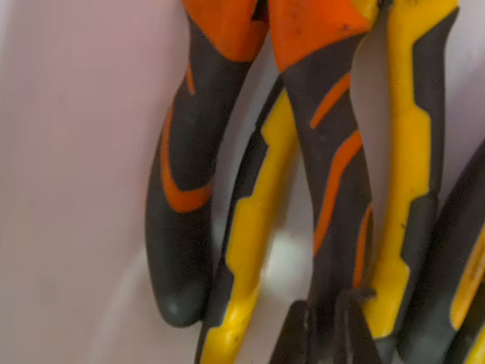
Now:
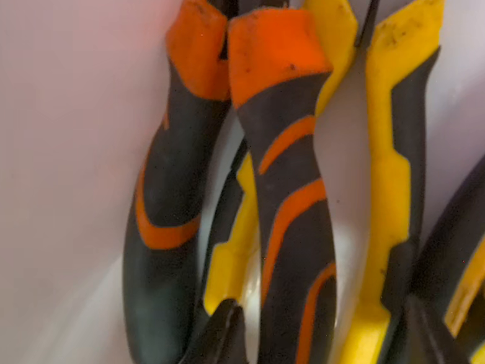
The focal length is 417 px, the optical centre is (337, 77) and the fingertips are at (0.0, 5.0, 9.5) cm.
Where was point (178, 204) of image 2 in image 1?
[202, 164]
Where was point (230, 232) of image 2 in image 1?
[254, 186]
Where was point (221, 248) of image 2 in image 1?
[244, 202]
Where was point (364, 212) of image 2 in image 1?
[385, 166]
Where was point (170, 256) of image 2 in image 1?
[194, 217]
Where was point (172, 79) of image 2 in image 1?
[193, 40]
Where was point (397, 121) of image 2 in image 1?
[418, 76]
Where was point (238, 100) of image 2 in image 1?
[286, 61]
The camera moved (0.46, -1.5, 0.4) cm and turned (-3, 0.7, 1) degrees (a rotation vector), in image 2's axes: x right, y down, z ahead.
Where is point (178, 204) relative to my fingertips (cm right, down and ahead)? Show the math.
Match in image 1: (202, 164)
Lens distortion: small
With the camera's turn undone = (202, 164) rotated by (3, -0.7, -1) degrees = (199, 144)
Disparity in y = 144 − 204 = -60 px
Pixels from centre = 144 − 77 = 67 px
Depth = (focal length × move down − pixels from centre × move ahead) / disparity = (417 × (-1.5) − 67 × 0.4) / (-60) = (-625.5 − 26.8) / (-60) = -652.3 / (-60) = 10.9 cm
Right of the camera ≈ -4.1 cm
Down from the camera ≈ 3.1 cm
From the fingertips = (right, down, depth) − fingertips = (-4.1, 3.1, 10.9) − (0.0, 5.0, 9.5) = (-4.1, -1.9, 1.4) cm
Is that point where the fingertips would close? no
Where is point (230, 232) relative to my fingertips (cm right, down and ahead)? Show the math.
Match in image 1: (254, 186)
Lens distortion: small
With the camera's turn undone = (254, 186) rotated by (3, -0.7, -1) degrees = (251, 165)
Disparity in y = 165 − 232 = -67 px
Pixels from centre = 165 − 77 = 88 px
Depth = (focal length × move down − pixels from centre × move ahead) / disparity = (417 × (-1.5) − 88 × 0.4) / (-67) = (-625.5 − 35.2) / (-67) = -660.7 / (-67) = 9.9 cm
Right of the camera ≈ -2.5 cm
Down from the camera ≈ 3.4 cm
From the fingertips = (right, down, depth) − fingertips = (-2.5, 3.4, 9.9) − (0.0, 5.0, 9.5) = (-2.5, -1.6, 0.4) cm
Is that point where the fingertips would close? maybe
